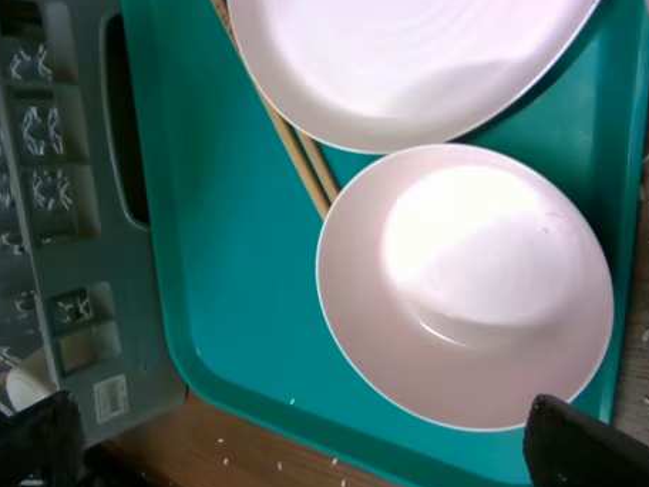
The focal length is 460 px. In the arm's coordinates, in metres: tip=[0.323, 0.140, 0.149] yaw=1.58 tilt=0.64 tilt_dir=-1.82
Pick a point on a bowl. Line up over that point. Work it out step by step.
Bowl: pixel (463, 271)
Going straight down, the gripper lands at: (495, 255)
Offset right in the image ≈ -0.014 m
Offset up in the image ≈ -0.010 m
Image right, in the arm's axes = (cos(yaw), sin(yaw)) = (cos(1.58), sin(1.58)) = (-0.009, 1.000)
Image up, in the arm's axes = (-sin(yaw), cos(yaw)) = (-1.000, -0.009)
Move = offset right * image right + offset up * image up = -0.014 * (-0.009, 1.000) + (-0.010) * (-1.000, -0.009) = (0.010, -0.014) m
New position = tip + move = (0.323, 0.140) + (0.010, -0.014) = (0.333, 0.126) m
Distance to move = sqrt(0.010^2 + (-0.014)^2) = 0.017 m
Lined up before moving (within 0.02 m)? 0.017 < 0.02, so yes
